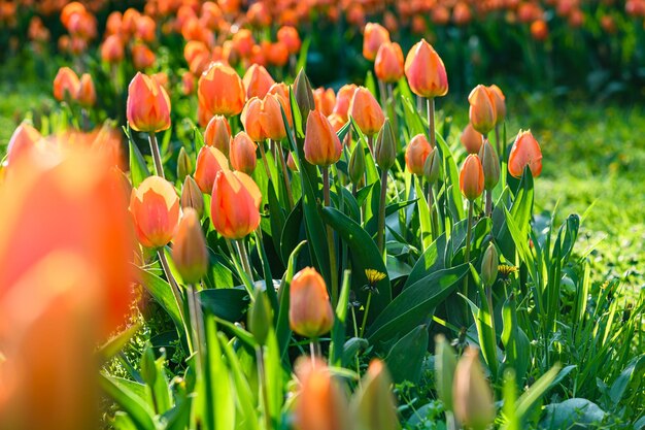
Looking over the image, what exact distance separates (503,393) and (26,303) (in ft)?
4.60

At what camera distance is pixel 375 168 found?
2.44 metres

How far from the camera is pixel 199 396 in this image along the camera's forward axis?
4.34ft

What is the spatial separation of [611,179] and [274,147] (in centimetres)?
295

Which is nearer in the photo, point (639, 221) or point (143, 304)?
point (143, 304)

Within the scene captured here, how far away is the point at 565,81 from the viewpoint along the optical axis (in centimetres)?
708

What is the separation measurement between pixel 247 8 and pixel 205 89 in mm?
6303

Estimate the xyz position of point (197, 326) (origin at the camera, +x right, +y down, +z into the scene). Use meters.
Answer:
(-0.22, 0.19, 1.54)

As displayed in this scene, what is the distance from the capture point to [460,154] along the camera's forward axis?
3342mm

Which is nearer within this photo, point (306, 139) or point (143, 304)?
point (306, 139)

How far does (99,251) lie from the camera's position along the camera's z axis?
0.57 m

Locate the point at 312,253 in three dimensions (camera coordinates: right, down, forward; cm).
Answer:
(-2, 9, 218)

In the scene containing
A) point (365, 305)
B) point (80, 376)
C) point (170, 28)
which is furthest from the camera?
point (170, 28)

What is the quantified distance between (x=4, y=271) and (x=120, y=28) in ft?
16.3

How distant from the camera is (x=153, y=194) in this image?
5.21 ft

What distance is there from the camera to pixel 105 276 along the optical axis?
0.58m

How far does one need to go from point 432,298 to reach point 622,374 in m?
0.48

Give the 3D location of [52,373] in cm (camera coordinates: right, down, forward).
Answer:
(-18, 10, 57)

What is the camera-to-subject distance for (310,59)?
689 cm

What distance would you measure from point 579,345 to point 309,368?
46.4 inches

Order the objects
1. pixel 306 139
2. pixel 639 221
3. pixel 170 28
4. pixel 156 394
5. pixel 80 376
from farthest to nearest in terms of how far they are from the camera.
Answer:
pixel 170 28, pixel 639 221, pixel 306 139, pixel 156 394, pixel 80 376

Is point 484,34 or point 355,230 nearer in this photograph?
point 355,230

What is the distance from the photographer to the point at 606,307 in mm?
2504
